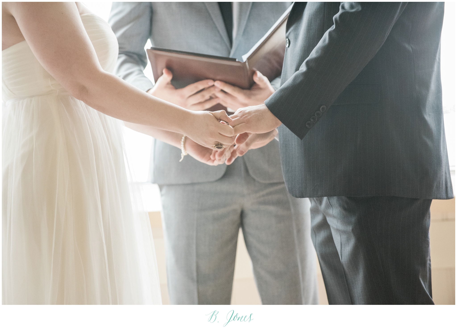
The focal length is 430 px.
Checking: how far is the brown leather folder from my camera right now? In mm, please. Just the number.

1104

